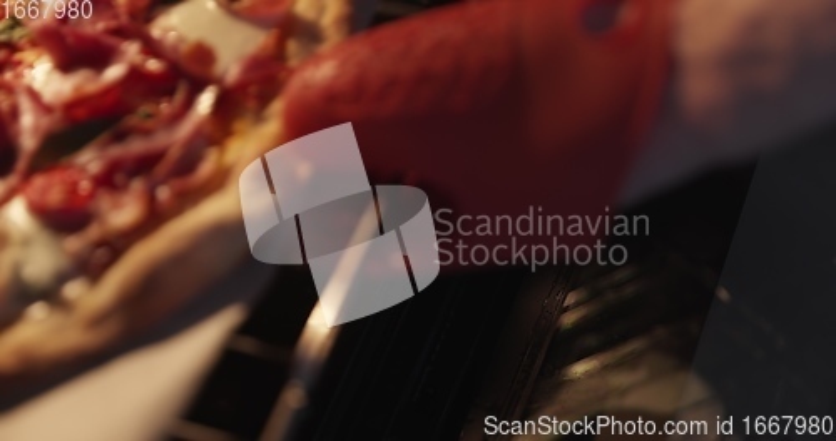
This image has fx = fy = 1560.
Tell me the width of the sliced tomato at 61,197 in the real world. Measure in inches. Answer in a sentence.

Side to side, the width of the sliced tomato at 61,197 is about 1.1 inches.

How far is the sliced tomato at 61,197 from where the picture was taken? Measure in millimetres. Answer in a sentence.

The depth of the sliced tomato at 61,197 is 610 millimetres.

